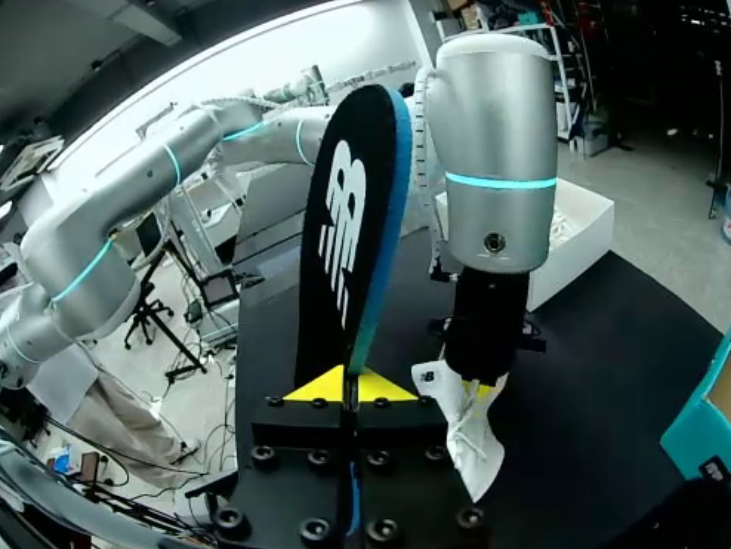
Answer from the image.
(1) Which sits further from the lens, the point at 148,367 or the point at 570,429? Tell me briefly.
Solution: Looks like the point at 148,367.
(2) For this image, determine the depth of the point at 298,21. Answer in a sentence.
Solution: The point at 298,21 sits about 3.31 metres away.
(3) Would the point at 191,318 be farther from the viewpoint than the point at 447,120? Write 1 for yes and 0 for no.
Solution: 1
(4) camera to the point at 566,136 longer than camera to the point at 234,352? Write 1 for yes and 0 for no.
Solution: 1
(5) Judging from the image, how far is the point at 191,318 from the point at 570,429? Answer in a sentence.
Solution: It's about 2.10 metres.
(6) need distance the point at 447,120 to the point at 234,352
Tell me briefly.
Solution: roughly 2.12 metres
